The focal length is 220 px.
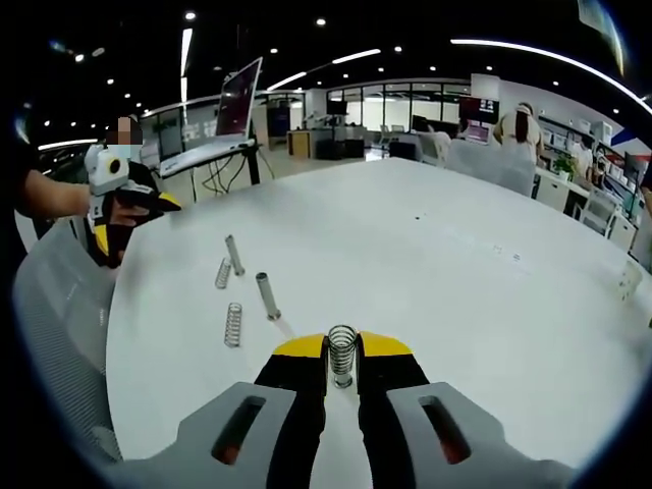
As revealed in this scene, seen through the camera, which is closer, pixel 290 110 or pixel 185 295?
pixel 185 295

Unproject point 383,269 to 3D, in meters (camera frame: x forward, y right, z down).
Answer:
(0.286, 0.066, 0.039)

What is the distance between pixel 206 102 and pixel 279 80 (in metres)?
2.101

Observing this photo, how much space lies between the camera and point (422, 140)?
2.274m

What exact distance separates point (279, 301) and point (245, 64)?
5.512 metres

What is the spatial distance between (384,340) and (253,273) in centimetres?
23.4

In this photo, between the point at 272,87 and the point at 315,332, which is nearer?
the point at 315,332

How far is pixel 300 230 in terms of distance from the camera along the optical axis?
386mm

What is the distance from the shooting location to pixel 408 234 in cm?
36.5

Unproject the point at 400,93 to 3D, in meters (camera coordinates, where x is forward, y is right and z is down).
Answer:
(4.685, 1.803, -3.993)

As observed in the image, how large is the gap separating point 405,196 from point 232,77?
0.700m

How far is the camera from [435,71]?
379.5 cm

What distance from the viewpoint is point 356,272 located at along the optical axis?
28.2 centimetres

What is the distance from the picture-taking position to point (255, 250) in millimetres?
333

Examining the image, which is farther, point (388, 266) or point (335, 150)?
point (335, 150)

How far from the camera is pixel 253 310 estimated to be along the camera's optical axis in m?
0.226

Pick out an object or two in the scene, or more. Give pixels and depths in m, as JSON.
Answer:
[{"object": "spring", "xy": [342, 356], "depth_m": 0.113}]

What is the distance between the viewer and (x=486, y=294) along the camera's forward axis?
0.743 feet
